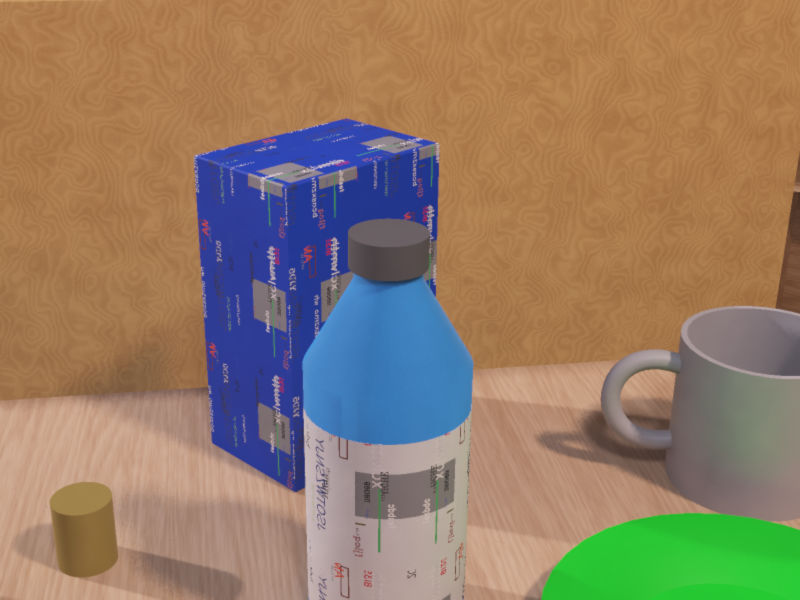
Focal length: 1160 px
<question>Measure the straight-line distance from the box seen at (291, 266) to the mug seen at (726, 411). Use millimetres. Roughly is fine.</question>
<answer>215 millimetres</answer>
<question>What is the depth value of the mug seen at (726, 411), in millimetres? Roughly is fine.</question>
<answer>545 millimetres</answer>
<question>Less than 920 millimetres from the camera: is that where the bottle seen at (387, 430) is? (Y/N)</question>
<answer>Y</answer>
<question>distance from the surface at (186, 260) to the cylinder seen at (84, 529), in millimetres? Roughly is fine.</question>
<answer>312 millimetres</answer>
<question>distance from camera to the box seen at (291, 266), in millimetres? Roughly is fine.</question>
<answer>529 millimetres</answer>
<question>Give me the depth of the cylinder seen at (84, 529). Use millimetres. Roughly is fine.</question>
<answer>504 millimetres</answer>
<question>Which has the larger distance to the camera, the surface at (402, 473) or the surface at (547, 260)?</question>
<answer>the surface at (547, 260)</answer>
